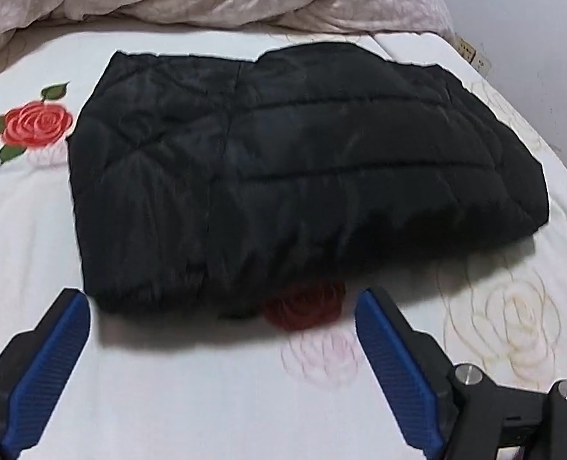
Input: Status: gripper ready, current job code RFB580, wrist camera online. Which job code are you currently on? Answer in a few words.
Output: Job code RFB580
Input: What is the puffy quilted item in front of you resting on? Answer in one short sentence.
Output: It is resting on a white sheet with a rose print.
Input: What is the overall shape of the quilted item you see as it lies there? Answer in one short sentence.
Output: It is roughly rectangular, with soft, puffy edges.
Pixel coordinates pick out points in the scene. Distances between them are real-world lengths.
Input: Measure the straight-line distance from the spot at pixel [383, 99] to the spot at pixel [508, 51].
Output: 117.1 centimetres
Input: Could you work out the distance between the black quilted jacket near [290, 168] and the spot at pixel [517, 52]?
Output: 128.1 centimetres
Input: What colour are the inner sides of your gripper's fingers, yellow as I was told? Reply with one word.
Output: Blue
